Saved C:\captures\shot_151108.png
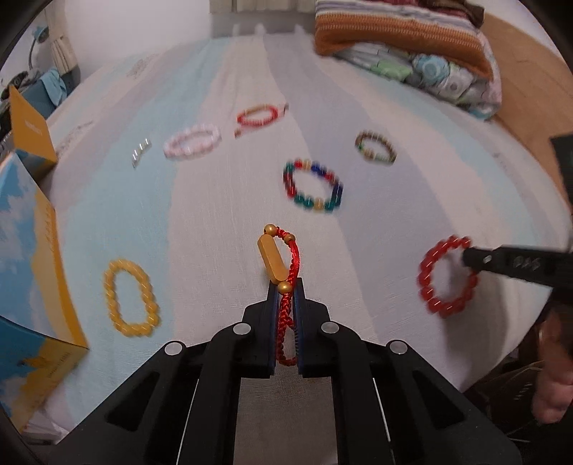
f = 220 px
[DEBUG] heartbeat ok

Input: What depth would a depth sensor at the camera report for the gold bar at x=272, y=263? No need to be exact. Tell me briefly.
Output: Its depth is about 11 centimetres.
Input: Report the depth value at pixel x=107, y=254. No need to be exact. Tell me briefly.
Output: Roughly 16 centimetres from the viewpoint.
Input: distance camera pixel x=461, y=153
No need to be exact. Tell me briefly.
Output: About 30 centimetres.
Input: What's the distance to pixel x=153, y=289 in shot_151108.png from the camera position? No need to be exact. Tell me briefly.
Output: About 15 centimetres from the camera.
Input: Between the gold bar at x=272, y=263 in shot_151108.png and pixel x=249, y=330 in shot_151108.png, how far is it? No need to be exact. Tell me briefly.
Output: About 5 centimetres, straight-line.
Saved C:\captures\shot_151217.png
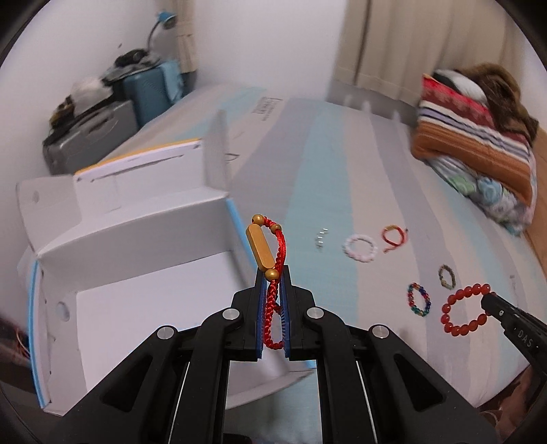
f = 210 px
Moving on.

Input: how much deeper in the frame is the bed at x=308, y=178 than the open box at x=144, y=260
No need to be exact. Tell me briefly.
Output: About 26 centimetres.
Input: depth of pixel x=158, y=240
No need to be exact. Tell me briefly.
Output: Its depth is about 27 centimetres.
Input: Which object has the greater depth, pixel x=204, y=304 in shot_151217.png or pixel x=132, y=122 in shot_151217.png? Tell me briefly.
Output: Pixel x=132, y=122 in shot_151217.png, it's more distant.
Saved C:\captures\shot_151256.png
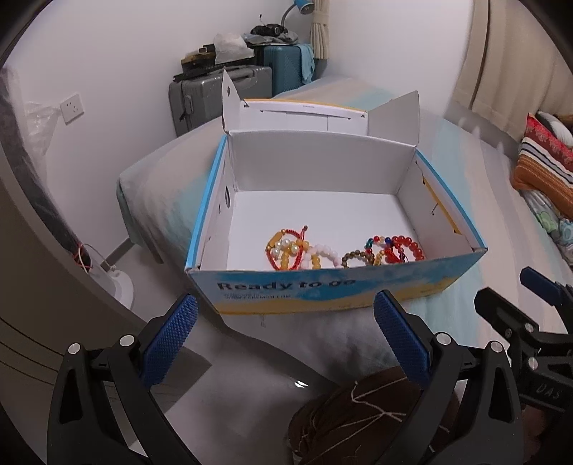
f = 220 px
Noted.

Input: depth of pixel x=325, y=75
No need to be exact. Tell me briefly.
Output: 118 centimetres from the camera.
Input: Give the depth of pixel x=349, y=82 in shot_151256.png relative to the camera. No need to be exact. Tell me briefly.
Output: That's 103 centimetres.
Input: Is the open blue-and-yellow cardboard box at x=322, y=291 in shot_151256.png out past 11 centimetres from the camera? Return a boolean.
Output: true
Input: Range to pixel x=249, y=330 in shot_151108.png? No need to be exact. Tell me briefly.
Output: 7 centimetres from the camera.
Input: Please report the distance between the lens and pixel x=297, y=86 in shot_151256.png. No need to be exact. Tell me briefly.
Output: It's roughly 106 centimetres from the lens.
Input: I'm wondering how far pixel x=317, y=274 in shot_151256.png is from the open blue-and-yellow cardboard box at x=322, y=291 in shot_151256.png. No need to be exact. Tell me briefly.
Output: Close to 4 centimetres.
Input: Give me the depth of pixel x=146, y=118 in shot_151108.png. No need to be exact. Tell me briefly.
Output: Looks like 30 centimetres.
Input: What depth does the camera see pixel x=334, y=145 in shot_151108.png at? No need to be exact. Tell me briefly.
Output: It's 26 centimetres away.
